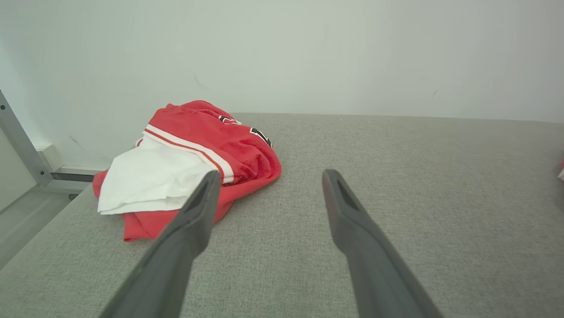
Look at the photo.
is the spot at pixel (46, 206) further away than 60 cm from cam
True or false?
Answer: true
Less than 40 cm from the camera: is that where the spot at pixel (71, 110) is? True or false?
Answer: false
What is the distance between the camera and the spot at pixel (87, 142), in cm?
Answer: 75.4 cm
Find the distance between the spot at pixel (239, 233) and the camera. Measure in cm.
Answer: 23.2 cm
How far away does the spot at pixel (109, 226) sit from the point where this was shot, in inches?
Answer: 9.8 in
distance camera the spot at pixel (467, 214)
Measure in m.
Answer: 0.245 m
